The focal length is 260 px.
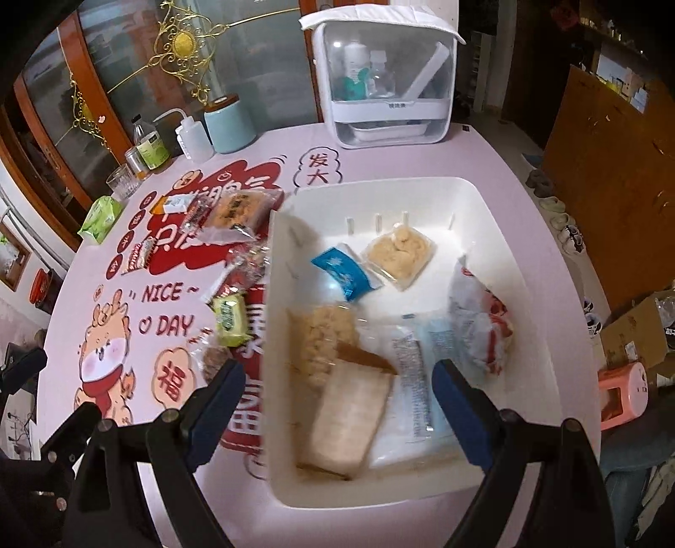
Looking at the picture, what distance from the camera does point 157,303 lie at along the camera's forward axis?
33.4 centimetres

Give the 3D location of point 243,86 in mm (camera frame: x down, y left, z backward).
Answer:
(-524, 244, -476)

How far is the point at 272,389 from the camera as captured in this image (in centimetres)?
19.5

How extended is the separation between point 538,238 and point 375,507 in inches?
17.50

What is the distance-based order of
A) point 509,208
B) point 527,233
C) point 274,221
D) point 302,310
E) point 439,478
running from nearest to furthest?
1. point 439,478
2. point 274,221
3. point 302,310
4. point 527,233
5. point 509,208

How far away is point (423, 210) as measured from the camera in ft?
1.041

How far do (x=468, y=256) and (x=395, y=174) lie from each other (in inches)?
8.15

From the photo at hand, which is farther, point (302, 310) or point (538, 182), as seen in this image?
point (538, 182)

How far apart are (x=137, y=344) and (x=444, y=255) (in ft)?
1.546

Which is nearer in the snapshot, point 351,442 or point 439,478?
point 439,478

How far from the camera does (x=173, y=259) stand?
0.374 metres

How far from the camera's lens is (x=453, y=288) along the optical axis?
225 millimetres

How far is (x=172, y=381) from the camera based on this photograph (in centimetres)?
27.3

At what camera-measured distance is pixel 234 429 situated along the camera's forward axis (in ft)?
0.793

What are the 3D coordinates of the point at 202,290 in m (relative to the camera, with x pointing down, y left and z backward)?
(0.001, 0.196, -0.336)

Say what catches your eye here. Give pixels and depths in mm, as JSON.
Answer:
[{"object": "tan packet", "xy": [350, 417], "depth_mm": 207}, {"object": "blue packet", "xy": [344, 272], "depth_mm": 298}, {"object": "white bin", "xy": [436, 204], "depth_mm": 308}]

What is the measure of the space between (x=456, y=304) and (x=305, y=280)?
18.2 cm

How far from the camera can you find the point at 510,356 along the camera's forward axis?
0.219 meters
